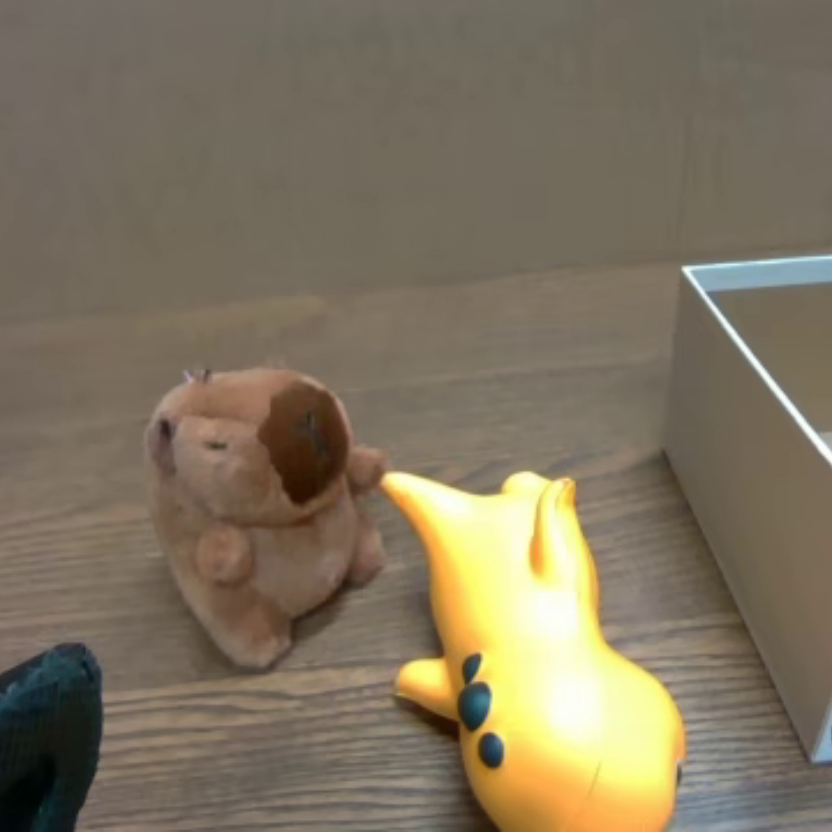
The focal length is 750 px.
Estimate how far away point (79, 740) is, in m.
0.090
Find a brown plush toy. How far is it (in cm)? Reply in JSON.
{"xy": [260, 465], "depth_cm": 25.7}
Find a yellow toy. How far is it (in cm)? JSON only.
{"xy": [562, 712], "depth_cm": 20.1}
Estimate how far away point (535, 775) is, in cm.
19.3
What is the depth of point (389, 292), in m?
0.600
